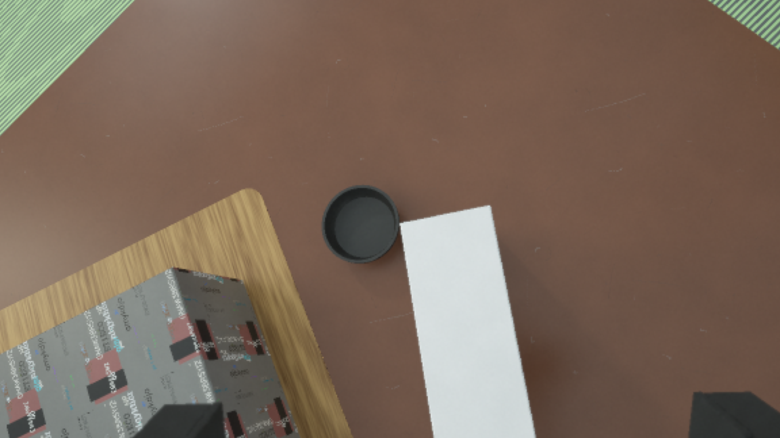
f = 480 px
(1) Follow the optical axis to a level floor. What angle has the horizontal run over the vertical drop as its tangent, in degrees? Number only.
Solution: 18
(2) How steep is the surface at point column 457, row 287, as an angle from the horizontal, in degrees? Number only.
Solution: 0
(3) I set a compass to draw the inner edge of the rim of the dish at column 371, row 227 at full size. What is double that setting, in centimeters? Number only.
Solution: 5.3
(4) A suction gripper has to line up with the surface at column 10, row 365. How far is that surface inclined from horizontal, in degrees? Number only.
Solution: 0
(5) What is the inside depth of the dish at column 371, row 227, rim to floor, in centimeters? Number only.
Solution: 1.2
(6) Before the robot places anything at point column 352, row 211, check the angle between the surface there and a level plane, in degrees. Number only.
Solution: 0
